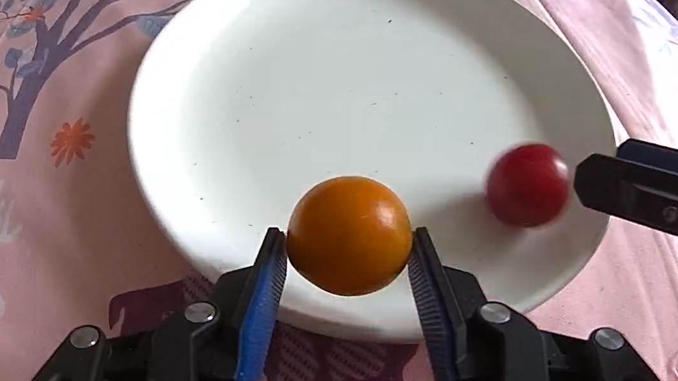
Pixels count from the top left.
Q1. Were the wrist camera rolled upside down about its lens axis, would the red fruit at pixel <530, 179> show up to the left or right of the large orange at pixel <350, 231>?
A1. left

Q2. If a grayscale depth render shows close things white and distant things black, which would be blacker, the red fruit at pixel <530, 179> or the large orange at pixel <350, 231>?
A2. the red fruit

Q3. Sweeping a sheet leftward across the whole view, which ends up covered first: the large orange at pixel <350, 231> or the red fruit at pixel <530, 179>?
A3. the red fruit

